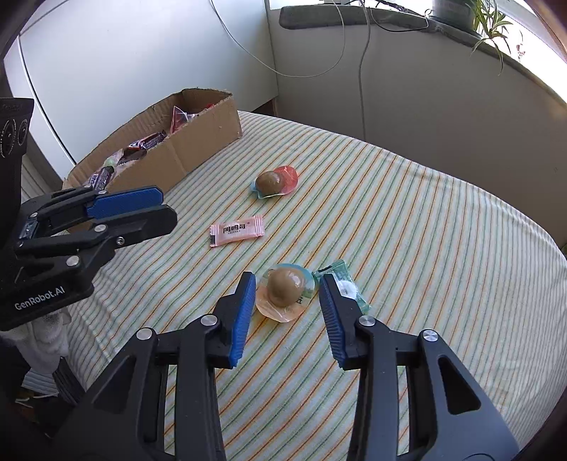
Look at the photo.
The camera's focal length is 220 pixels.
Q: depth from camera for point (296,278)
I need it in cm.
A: 14.1 centimeters.
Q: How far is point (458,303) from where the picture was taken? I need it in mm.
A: 123 millimeters.
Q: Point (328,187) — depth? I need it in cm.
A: 20.7 centimeters.
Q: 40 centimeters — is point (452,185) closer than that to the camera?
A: Yes.
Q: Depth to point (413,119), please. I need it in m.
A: 0.436 meters.
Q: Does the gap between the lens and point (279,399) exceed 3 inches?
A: Yes.
